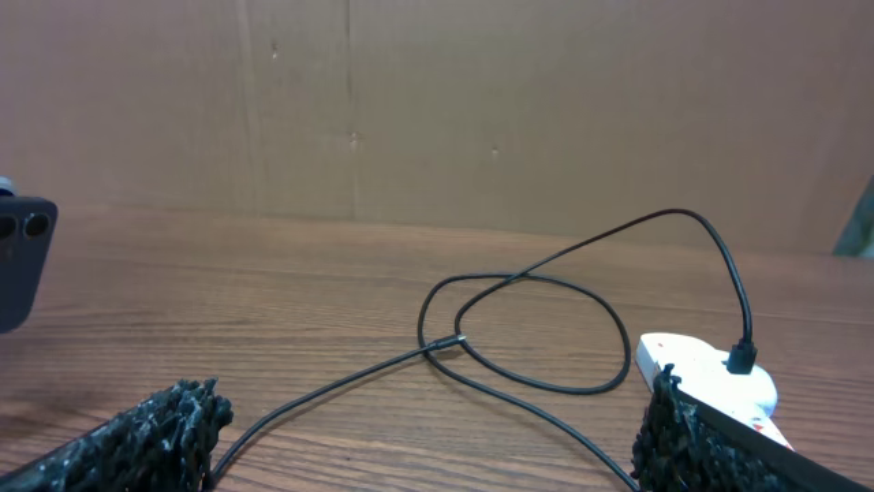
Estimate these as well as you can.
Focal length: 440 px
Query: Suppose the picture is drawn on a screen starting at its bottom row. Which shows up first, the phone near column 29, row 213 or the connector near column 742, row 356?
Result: the connector
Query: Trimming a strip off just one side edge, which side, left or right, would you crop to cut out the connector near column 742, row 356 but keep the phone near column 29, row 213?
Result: right
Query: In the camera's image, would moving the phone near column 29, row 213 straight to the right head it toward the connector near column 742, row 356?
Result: yes
